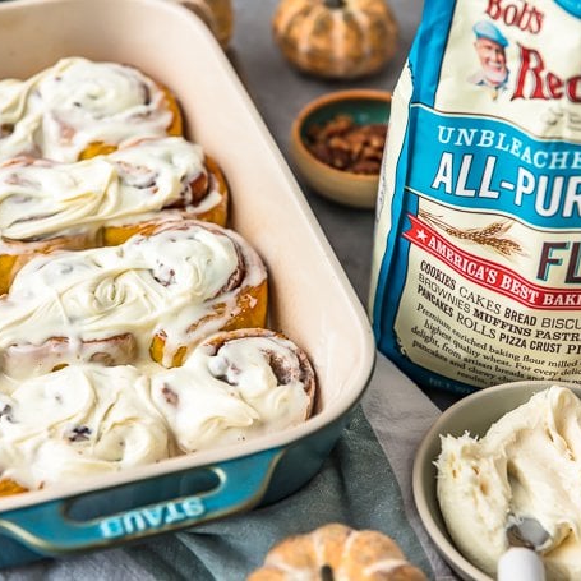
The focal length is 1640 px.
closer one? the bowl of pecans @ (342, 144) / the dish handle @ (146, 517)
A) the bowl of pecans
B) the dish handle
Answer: B
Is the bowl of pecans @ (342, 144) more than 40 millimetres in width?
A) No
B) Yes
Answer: B
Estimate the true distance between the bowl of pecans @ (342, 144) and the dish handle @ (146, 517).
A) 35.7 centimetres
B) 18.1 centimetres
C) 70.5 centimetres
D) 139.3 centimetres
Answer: A
